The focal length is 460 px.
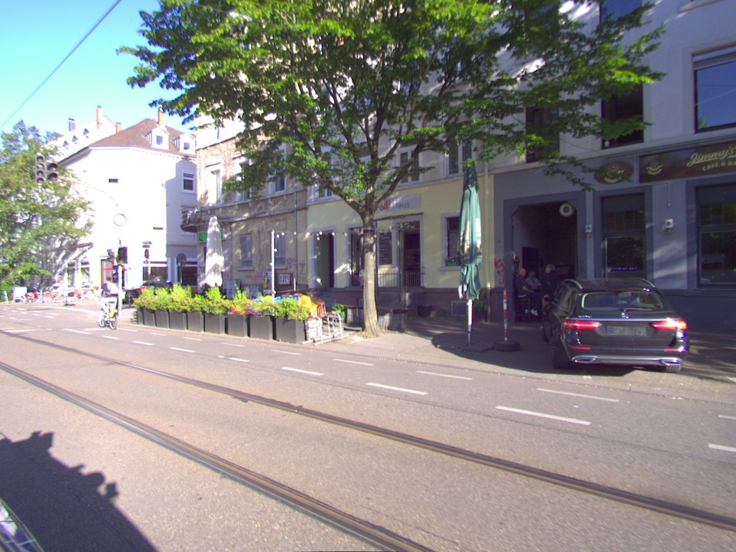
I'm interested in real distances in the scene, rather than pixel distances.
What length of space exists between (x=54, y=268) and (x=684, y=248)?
49.5m

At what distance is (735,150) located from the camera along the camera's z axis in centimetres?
1107

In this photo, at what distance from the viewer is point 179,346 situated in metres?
10.5

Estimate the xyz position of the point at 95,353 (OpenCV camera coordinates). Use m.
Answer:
(-5.71, 1.59, 9.44)

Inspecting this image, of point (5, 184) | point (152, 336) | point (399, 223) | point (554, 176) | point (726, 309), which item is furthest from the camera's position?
point (5, 184)

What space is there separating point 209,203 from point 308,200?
26.3 ft

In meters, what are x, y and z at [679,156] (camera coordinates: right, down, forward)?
(7.78, -2.91, 11.73)

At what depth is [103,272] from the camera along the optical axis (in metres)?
36.7

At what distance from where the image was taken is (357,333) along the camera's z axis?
39.5 feet

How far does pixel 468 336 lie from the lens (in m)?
11.6

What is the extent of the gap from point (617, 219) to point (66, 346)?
47.5 ft

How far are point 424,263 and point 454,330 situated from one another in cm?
695

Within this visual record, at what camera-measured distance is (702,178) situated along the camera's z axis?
11.5 m

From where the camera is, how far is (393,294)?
630 inches

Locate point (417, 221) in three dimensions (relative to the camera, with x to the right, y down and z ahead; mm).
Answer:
(2118, -2254, 19750)

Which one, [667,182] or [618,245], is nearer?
[667,182]

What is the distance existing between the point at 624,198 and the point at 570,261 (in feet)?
14.2

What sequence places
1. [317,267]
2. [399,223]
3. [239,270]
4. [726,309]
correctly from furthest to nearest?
1. [239,270]
2. [317,267]
3. [399,223]
4. [726,309]

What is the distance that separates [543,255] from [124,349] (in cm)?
1376

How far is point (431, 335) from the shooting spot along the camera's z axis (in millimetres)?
11885

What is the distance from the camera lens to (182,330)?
14.4 meters

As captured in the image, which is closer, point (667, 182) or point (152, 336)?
point (667, 182)
